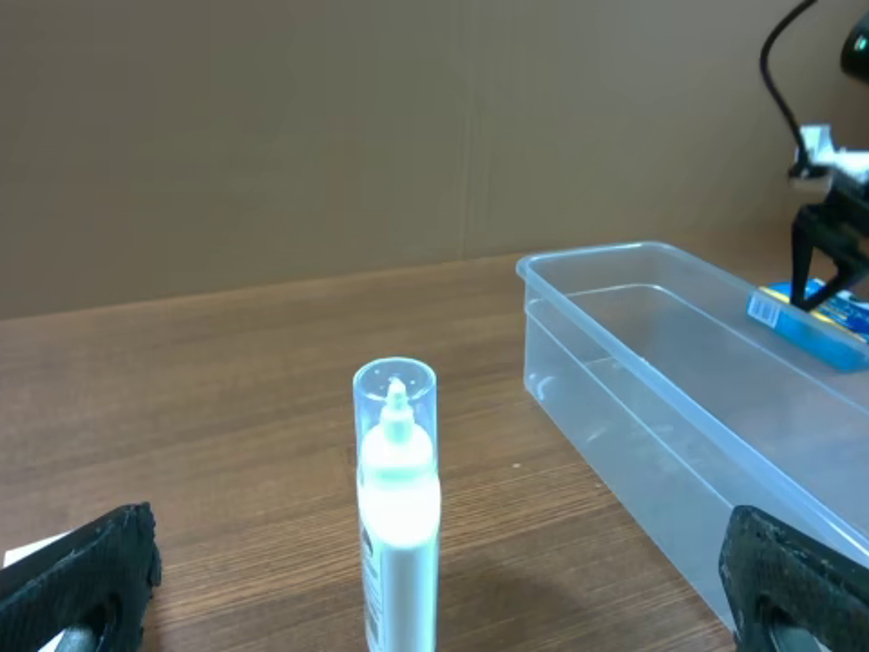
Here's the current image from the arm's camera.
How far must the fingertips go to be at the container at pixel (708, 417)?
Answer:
Around 190 mm
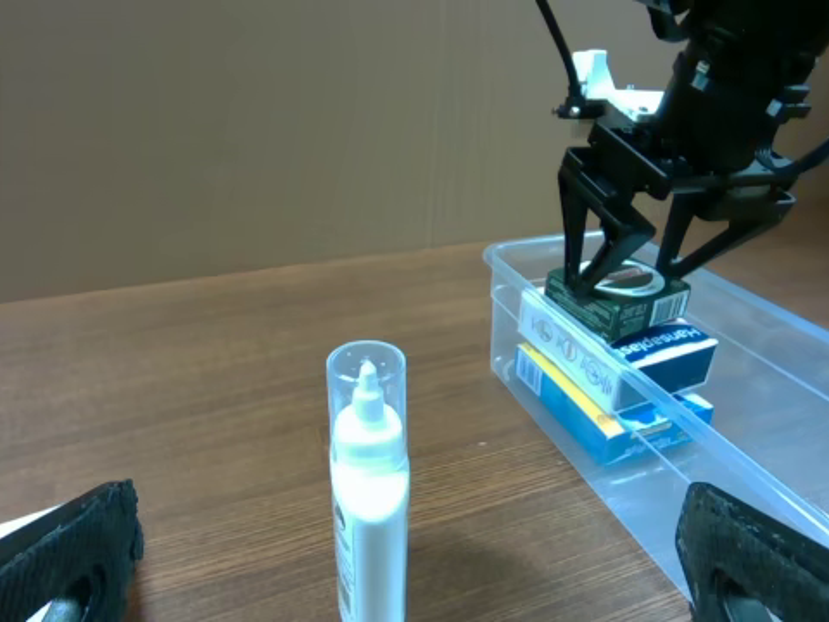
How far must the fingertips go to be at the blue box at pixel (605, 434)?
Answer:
Around 245 mm
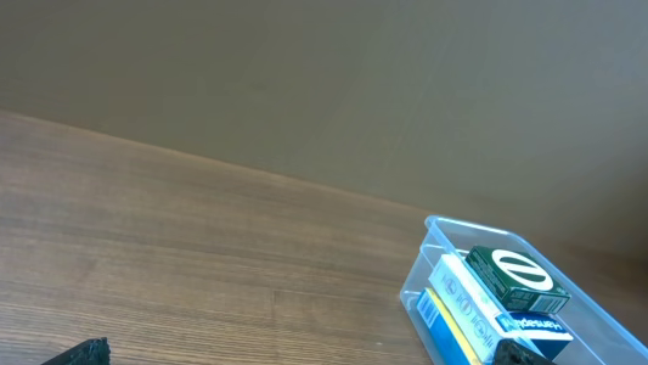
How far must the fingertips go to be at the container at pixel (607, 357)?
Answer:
Around 350 mm
